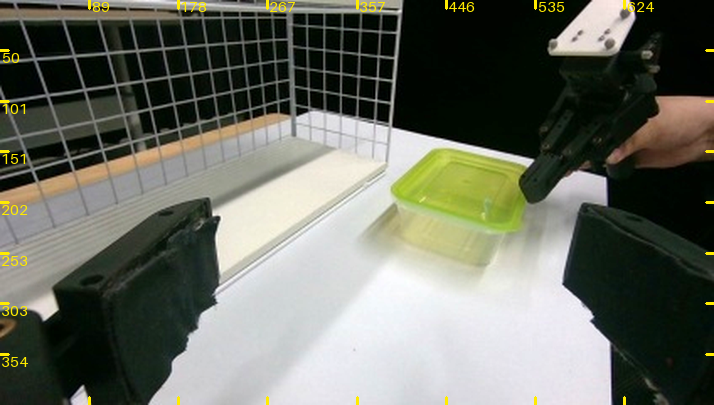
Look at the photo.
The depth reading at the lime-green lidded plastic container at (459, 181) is 0.389 meters.
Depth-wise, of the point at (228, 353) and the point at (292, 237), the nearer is the point at (228, 353).
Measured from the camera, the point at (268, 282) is 0.282 meters away.
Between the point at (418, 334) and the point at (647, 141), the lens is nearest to the point at (418, 334).
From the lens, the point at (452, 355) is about 0.232 meters away.
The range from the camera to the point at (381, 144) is 0.553 meters.
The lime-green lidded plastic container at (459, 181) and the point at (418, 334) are 0.194 meters apart.
